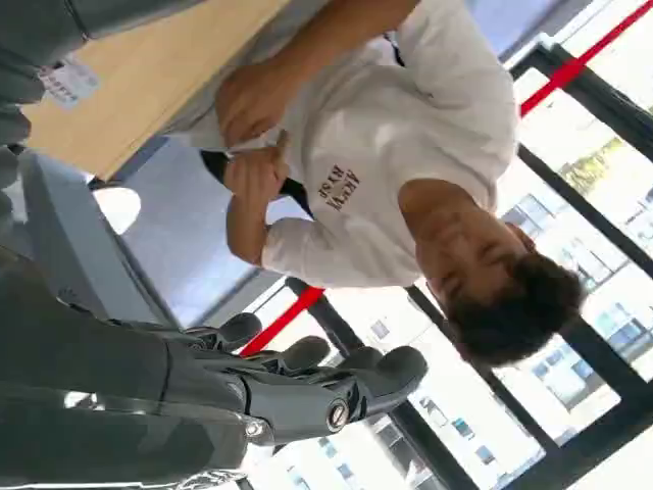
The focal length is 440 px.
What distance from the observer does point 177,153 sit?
1742 millimetres

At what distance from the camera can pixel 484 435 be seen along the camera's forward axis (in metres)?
2.882

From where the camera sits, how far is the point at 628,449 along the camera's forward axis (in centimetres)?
256.6

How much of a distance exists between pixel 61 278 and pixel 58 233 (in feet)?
0.406

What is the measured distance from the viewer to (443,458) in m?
2.895

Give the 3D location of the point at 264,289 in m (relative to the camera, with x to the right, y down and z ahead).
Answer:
(-0.497, 0.355, 3.513)

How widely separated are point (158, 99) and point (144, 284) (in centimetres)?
95.0

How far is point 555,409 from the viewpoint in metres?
2.753

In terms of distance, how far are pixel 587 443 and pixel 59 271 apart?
2917 millimetres

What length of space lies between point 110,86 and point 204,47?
0.409ft

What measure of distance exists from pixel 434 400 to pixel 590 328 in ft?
3.527

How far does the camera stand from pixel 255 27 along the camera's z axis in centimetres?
57.1

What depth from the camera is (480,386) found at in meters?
2.941

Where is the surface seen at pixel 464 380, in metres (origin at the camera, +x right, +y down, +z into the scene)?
(0.921, 0.906, 2.977)

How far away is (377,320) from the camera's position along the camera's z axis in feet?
10.493

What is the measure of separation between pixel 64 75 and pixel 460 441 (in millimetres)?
3088

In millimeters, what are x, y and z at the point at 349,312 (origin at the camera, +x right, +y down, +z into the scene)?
(164, 499, 3255)

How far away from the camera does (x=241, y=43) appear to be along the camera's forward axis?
1.906 ft
